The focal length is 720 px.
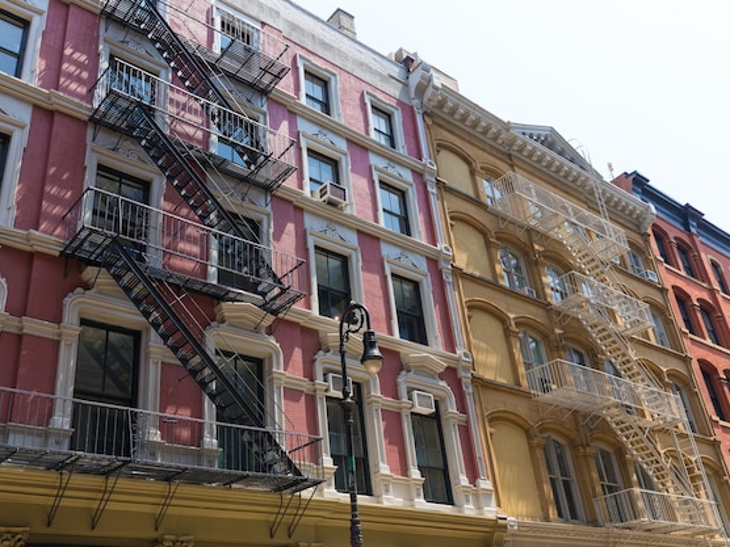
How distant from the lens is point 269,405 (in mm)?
14907

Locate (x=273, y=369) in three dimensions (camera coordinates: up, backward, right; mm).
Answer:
(-2037, -15244, -1941)

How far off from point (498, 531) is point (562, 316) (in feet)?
29.2

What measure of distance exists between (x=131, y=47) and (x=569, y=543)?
55.0ft

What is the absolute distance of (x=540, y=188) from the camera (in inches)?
1009

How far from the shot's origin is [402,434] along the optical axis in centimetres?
1704

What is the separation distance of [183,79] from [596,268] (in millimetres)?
16596

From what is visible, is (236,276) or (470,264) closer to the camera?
(236,276)

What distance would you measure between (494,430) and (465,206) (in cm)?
771

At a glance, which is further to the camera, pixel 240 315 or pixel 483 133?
pixel 483 133

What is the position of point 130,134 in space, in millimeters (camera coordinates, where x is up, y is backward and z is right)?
(2968, -15213, -4998)

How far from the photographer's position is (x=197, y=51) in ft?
58.0

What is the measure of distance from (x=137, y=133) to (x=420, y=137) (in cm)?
1099

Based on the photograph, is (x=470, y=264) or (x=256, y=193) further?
(x=470, y=264)

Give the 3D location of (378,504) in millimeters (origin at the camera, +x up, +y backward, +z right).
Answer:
(-4972, -15489, 295)

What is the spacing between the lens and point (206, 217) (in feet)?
49.4

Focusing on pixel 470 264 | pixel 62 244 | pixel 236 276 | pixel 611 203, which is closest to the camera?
pixel 62 244

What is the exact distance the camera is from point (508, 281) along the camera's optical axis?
78.2ft

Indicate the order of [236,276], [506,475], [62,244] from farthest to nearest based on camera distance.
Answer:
[506,475]
[236,276]
[62,244]

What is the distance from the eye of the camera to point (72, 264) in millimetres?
13286

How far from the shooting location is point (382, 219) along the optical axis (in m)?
20.5

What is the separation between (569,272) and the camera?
85.1ft

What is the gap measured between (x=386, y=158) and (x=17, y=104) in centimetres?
1083
